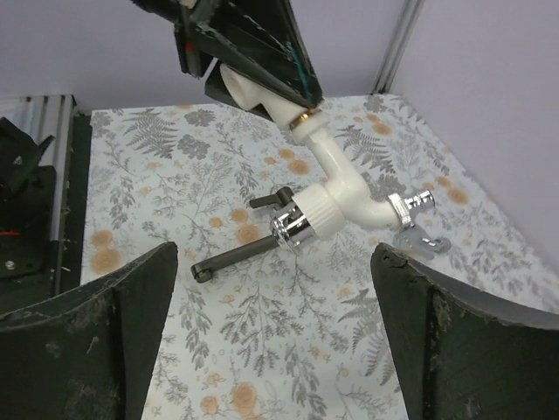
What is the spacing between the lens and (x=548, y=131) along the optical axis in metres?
0.537

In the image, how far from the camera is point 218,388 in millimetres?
385

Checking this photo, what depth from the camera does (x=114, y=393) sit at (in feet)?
0.306

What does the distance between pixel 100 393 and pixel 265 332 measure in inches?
14.30

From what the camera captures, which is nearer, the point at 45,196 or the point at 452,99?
the point at 45,196

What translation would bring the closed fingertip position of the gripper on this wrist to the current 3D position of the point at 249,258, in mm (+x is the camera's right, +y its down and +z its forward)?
(-40, 51, 348)

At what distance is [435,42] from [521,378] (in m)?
0.820

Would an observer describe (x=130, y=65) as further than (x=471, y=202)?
Yes

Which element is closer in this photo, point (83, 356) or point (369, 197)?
point (83, 356)

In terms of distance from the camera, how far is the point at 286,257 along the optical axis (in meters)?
0.506

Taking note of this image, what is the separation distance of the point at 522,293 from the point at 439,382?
1.794 ft

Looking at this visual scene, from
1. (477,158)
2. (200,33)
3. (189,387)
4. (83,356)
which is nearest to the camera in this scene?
(83,356)

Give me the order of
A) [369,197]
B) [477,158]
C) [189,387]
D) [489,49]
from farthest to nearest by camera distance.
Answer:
[477,158] → [489,49] → [189,387] → [369,197]

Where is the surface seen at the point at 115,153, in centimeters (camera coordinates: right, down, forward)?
(-28.5, -10.1, 59.8)

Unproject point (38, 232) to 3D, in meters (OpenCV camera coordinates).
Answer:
(-0.330, 0.029, 0.468)

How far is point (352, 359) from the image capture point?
424 mm

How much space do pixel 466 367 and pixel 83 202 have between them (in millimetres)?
570

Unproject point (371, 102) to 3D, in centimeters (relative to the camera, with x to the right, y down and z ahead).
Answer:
(22.2, -25.7, 80.9)

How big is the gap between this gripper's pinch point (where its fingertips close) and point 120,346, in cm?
7.1

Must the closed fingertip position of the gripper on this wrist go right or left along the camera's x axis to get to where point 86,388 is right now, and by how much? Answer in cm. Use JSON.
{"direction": "left", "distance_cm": 4.3}

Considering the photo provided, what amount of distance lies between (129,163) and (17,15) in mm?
301

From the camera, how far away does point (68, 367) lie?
72mm

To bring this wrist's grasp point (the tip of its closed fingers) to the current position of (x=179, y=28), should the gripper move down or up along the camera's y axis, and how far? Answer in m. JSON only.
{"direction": "up", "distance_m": 0.125}

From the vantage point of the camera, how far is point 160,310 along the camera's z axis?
0.424 feet

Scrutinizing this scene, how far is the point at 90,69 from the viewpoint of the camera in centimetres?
66.2

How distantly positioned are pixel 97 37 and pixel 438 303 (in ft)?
2.419

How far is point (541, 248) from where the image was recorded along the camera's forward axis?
0.571 metres
